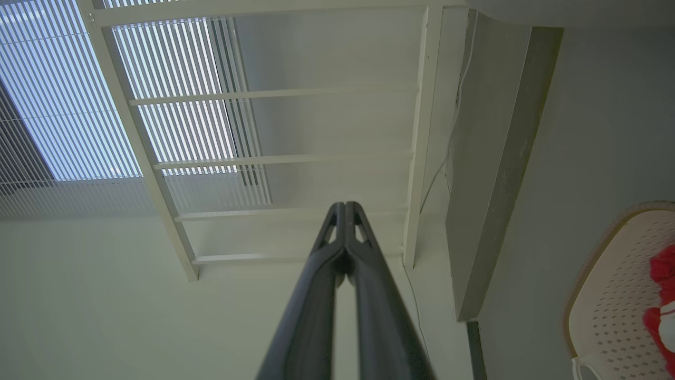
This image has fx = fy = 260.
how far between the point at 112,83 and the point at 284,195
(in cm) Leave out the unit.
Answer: 62.3
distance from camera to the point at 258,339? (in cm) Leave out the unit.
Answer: 88.7
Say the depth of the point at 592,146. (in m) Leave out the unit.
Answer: 0.445
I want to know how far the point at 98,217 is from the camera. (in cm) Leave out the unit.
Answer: 109.5
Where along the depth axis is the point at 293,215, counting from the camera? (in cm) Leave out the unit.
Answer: 84.3
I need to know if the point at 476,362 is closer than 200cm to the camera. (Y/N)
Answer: Y
